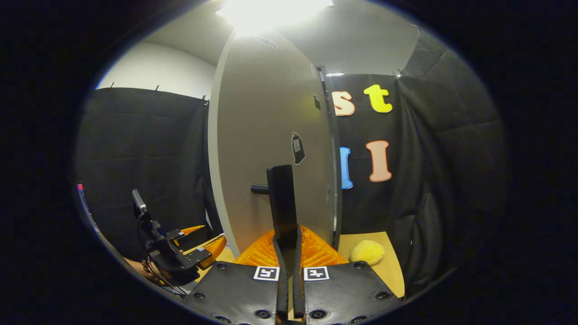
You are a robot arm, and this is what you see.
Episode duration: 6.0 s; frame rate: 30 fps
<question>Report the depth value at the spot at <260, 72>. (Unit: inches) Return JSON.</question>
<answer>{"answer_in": 5.3}</answer>
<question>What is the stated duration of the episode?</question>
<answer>6.0 s</answer>
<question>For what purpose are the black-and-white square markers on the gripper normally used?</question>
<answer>Visual tracking by a camera</answer>
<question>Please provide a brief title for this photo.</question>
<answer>Robot Gripper Facing a Grey Door</answer>
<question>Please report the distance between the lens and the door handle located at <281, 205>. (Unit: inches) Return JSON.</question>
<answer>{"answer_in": 4.5}</answer>
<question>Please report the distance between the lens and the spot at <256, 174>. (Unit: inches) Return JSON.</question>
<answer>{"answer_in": 5.1}</answer>
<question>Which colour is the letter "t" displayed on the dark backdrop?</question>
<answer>Yellow</answer>
